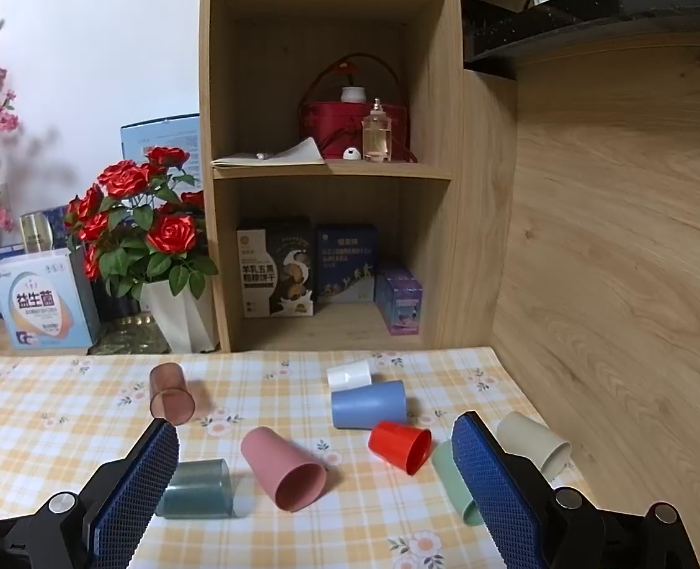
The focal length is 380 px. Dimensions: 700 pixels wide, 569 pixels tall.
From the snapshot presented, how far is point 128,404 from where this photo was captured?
0.545 metres

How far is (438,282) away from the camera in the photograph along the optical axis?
0.747 m

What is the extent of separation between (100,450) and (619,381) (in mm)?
735

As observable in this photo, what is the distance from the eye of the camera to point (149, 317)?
2.955ft

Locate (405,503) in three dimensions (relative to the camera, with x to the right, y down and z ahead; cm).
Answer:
(7.4, 26.5, 41.2)

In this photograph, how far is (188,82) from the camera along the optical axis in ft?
2.748

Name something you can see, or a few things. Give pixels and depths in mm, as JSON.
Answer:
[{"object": "teal cup", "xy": [195, 489], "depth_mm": 347}, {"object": "pink cup", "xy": [286, 467], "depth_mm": 378}, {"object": "checked table", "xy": [318, 561], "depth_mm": 330}]

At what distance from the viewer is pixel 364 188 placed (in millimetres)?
986

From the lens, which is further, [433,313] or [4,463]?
[433,313]

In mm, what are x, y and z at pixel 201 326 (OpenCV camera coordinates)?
(-293, 80, 716)

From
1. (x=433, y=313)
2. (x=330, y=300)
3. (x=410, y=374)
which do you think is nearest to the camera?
(x=410, y=374)

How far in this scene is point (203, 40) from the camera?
1.636 ft

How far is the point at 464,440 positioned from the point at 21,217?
3.576ft

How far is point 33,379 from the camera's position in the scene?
57.2cm

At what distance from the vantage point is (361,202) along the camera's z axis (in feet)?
3.273

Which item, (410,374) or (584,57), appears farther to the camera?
(410,374)

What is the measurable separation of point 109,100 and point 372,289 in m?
0.903

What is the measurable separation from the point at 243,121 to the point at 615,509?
106.2 centimetres
